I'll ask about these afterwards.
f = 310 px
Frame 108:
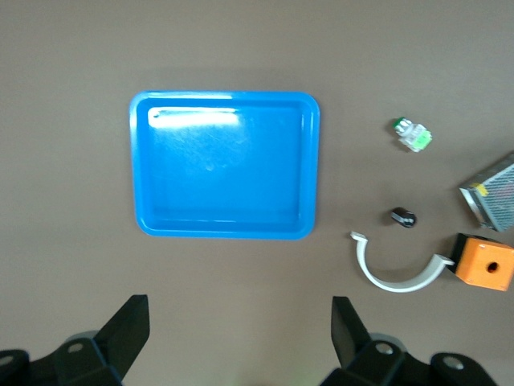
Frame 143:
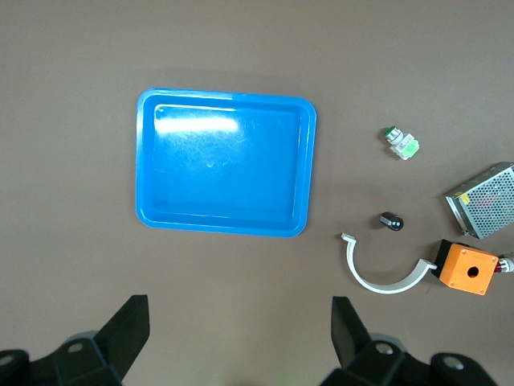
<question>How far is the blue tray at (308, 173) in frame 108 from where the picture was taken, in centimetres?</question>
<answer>56.1</answer>
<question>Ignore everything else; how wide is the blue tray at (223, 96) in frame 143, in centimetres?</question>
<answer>33.8</answer>
